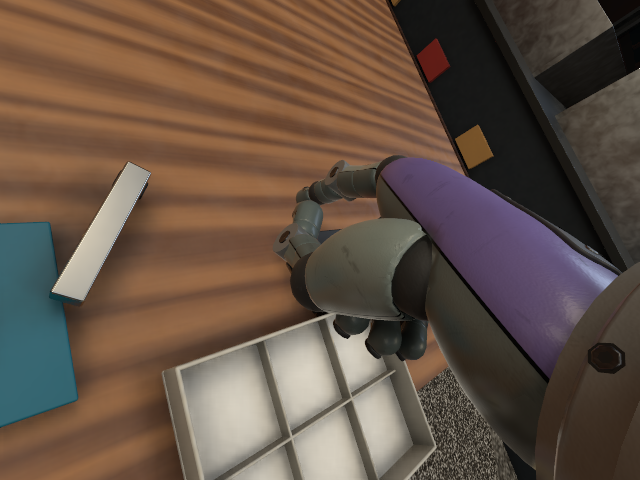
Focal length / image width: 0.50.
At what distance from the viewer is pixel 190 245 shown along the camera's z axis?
0.350 metres

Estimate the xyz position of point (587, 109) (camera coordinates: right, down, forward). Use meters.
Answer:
(1.380, -0.673, 1.706)

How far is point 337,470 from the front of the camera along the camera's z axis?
0.355 m

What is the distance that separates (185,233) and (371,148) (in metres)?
0.440

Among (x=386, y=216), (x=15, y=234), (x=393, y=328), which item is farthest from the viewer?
(x=15, y=234)

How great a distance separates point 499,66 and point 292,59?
5.364 ft

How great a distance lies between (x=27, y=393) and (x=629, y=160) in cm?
225.3

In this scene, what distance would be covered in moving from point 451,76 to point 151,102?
199.6cm

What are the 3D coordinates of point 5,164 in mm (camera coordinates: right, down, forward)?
(-261, -63, 274)

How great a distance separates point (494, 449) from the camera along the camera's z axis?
1841 mm

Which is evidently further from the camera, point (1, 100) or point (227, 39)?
point (227, 39)

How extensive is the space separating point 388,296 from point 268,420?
302 millimetres

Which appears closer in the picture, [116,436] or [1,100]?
[116,436]

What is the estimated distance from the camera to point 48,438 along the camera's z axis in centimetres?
23.2

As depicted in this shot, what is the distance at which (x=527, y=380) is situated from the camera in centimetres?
5.3

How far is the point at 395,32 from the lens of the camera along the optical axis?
3.386ft

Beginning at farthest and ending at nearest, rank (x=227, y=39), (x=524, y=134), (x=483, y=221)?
(x=524, y=134) > (x=227, y=39) > (x=483, y=221)

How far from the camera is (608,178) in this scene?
1672 millimetres

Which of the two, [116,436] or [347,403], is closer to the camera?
[116,436]

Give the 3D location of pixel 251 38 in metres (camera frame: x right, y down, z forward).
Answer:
(-0.114, -0.336, 0.551)

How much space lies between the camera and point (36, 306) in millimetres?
240

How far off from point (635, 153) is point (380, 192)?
2.146 m

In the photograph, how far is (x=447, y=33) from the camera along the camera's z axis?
6.338 ft
